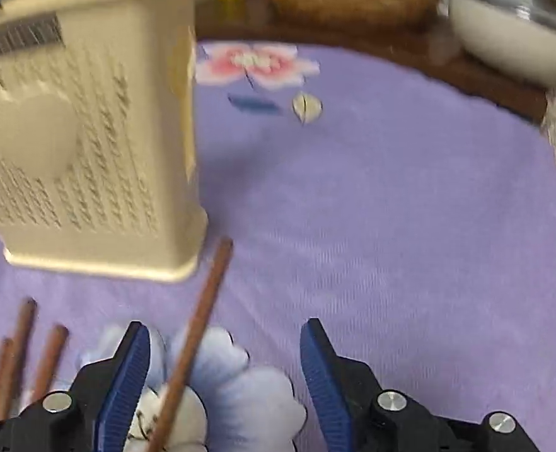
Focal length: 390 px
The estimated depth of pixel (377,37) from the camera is 605 millimeters.
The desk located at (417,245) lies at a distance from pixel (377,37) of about 511 millimeters.
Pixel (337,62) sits 473 millimeters from the camera.
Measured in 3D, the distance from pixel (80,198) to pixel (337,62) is 404 millimeters.
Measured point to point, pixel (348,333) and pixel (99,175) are 143 millimeters apart.
